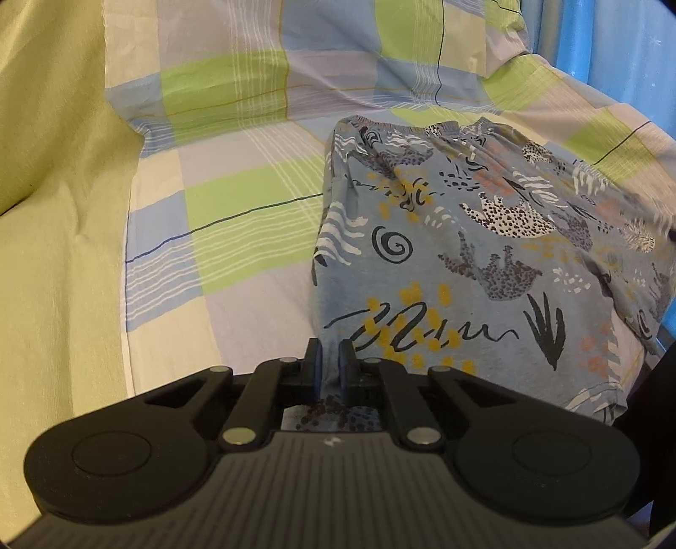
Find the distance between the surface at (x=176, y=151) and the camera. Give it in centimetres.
Its depth is about 34 cm.

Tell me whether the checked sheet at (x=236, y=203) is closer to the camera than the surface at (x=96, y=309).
Nope

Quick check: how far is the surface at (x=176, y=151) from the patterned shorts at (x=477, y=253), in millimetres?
approx 354 mm

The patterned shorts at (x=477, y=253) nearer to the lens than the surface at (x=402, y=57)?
Yep

